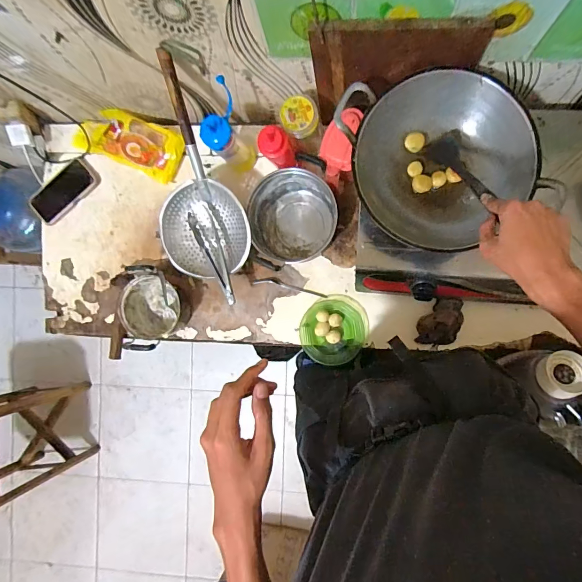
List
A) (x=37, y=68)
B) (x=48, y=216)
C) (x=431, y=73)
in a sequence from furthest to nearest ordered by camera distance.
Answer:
(x=48, y=216) → (x=37, y=68) → (x=431, y=73)

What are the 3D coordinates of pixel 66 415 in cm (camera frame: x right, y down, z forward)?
(-92.0, 52.5, 158.0)

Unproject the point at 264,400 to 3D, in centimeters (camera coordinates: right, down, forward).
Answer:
(-2.5, 11.3, 36.7)

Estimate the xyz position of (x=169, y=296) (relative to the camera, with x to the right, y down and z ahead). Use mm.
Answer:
(-279, 17, 888)

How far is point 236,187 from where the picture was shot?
2.984 feet

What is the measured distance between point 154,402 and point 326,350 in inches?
40.76

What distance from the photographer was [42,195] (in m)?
0.951

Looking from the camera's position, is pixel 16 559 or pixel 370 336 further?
pixel 16 559

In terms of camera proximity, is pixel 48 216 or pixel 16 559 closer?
pixel 48 216

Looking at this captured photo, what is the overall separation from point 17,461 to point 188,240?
1.335 metres

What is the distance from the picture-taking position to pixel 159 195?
0.922 metres

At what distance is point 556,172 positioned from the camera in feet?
2.199

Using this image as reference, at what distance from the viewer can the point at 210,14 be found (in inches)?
23.11

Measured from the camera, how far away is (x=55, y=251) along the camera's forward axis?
3.129 ft

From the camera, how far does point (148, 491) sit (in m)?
1.553

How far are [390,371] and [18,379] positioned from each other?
169.1 cm

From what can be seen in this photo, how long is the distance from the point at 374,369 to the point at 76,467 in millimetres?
1358

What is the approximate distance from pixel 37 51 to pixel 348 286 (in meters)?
0.712

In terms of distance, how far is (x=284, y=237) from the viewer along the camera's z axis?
2.827 feet

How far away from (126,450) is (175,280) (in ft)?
3.523

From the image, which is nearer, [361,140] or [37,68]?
[361,140]

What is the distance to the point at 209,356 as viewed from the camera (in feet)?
5.022

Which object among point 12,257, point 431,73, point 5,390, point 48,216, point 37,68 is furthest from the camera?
point 5,390
